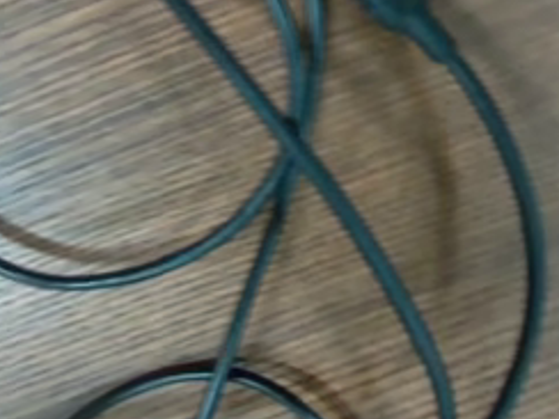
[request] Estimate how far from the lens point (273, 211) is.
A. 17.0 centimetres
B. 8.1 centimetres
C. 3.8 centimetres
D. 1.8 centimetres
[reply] A.
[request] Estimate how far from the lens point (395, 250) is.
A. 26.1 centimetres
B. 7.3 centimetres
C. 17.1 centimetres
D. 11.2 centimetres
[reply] C.
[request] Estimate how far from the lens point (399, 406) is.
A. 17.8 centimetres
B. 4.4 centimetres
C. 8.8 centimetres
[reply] A.
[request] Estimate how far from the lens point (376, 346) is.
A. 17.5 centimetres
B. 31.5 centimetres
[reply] A.
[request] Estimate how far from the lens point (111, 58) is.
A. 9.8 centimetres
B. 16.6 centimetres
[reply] B.
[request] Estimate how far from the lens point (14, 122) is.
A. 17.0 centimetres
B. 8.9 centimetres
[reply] A.
